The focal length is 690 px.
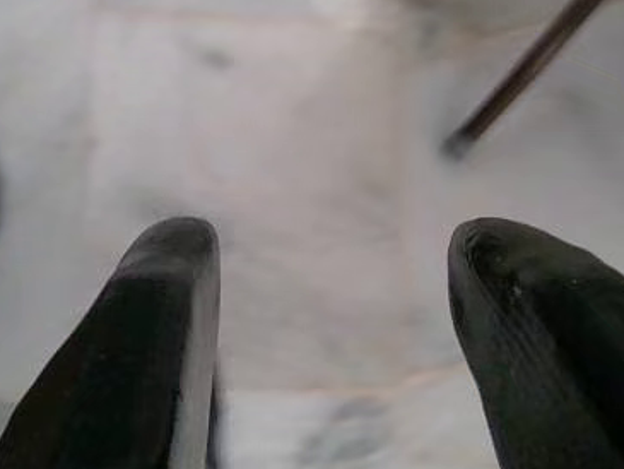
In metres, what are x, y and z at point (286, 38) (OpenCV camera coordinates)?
(-0.028, -0.203, 0.704)

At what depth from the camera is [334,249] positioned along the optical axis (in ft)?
2.249

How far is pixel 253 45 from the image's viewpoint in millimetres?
698

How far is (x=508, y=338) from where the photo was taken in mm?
81

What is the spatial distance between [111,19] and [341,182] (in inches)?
11.51

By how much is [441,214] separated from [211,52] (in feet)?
0.937

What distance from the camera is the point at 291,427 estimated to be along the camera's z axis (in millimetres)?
669

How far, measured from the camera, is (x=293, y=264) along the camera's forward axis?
68.1 cm

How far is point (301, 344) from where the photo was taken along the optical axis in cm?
67.5

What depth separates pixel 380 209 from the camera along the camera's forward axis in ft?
2.274

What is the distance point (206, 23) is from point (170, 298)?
0.672 m

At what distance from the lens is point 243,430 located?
664 millimetres

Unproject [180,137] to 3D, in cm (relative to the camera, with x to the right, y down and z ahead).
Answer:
(-13.4, -9.8, 68.2)

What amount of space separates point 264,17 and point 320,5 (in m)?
0.063

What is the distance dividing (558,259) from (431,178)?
2.076 ft

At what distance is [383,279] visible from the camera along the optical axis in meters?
0.688

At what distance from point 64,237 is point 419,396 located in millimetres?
379

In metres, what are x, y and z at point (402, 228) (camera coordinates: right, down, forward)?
(0.087, -0.007, 0.694)
